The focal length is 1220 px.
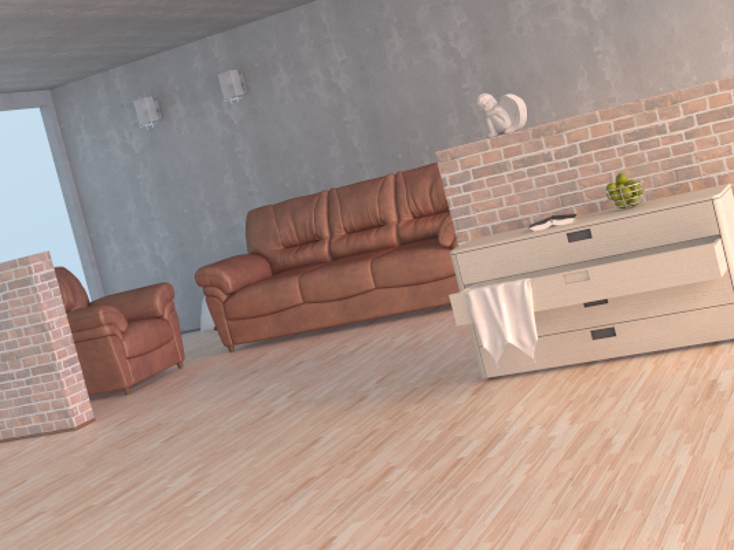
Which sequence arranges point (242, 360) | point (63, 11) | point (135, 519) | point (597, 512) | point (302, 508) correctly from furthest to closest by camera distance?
point (242, 360) > point (63, 11) > point (135, 519) > point (302, 508) > point (597, 512)

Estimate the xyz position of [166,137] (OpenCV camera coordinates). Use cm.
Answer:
(-178, -122, 1068)

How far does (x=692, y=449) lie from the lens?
380 cm

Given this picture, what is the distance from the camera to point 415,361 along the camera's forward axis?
6534mm

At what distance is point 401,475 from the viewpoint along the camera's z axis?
14.1 feet

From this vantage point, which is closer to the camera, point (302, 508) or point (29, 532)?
point (302, 508)

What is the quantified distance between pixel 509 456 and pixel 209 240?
6.81m

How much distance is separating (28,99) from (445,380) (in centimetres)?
634

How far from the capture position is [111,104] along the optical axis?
10.8 m

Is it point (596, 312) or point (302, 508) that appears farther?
point (596, 312)

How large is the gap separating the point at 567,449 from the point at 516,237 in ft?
4.73

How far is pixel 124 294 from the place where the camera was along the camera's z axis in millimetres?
8676

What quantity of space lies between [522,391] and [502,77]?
187 inches

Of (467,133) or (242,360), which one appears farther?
(467,133)

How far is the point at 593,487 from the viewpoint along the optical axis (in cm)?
366

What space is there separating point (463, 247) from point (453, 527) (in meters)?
2.12

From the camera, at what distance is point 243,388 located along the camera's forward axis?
7042mm

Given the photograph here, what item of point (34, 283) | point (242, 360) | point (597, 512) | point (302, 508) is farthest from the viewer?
point (242, 360)

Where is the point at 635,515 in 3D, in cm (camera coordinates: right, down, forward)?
(72, 64, 333)

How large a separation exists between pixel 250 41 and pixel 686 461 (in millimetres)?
7239

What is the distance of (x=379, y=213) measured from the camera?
8.90m

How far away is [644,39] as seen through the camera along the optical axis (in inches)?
355

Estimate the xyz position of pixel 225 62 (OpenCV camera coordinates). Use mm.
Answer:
(-1209, -1819, 10318)
